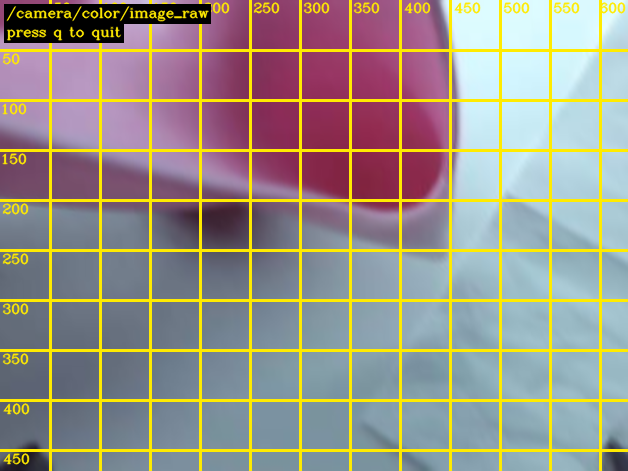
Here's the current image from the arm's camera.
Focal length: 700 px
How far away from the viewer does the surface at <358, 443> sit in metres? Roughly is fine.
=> 0.25 meters
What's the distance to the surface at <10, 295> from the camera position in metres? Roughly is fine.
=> 0.30 meters
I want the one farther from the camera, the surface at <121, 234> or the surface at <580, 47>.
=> The surface at <121, 234>
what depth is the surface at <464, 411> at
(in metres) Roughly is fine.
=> 0.24 meters
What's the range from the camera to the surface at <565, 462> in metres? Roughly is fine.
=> 0.23 meters
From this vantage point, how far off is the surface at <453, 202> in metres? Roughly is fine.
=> 0.25 meters
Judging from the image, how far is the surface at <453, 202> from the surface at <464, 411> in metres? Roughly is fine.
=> 0.07 meters
